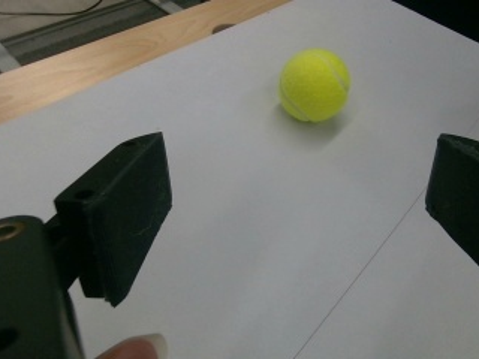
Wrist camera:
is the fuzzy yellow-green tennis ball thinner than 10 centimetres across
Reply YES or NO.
YES
